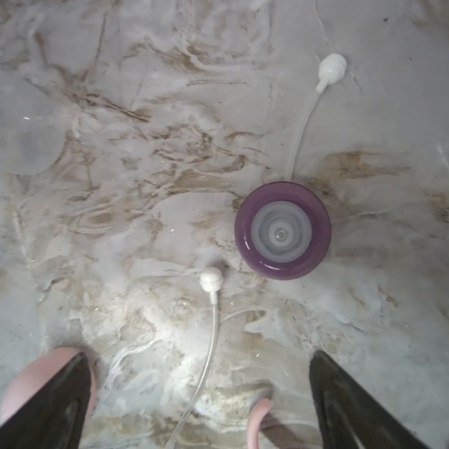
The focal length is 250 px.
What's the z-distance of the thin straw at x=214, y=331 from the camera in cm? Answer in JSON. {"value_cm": 20.4}
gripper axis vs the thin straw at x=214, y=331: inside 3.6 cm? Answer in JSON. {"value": false}
